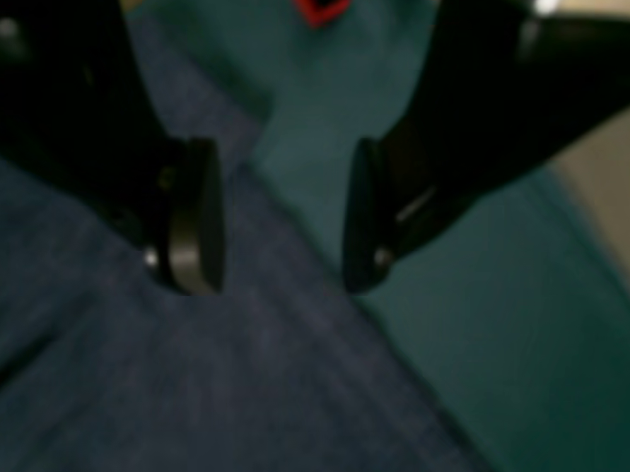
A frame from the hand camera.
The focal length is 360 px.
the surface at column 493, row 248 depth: 11.0 inches
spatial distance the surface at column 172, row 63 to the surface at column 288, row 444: 8.8 inches
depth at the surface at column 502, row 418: 10.7 inches
